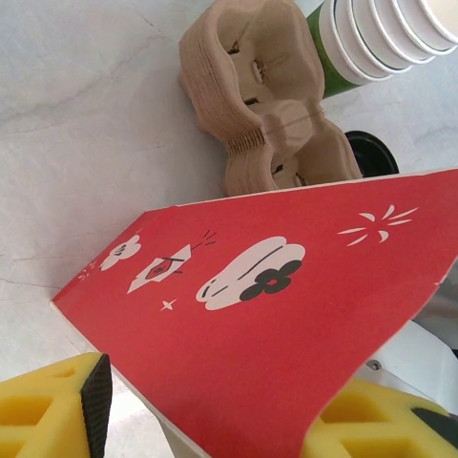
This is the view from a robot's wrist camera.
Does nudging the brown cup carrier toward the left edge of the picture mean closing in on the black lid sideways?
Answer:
no
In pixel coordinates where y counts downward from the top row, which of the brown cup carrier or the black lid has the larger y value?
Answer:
the black lid
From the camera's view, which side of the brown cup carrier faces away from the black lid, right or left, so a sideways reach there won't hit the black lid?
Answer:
left
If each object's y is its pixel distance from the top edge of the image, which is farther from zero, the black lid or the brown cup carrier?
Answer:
the black lid
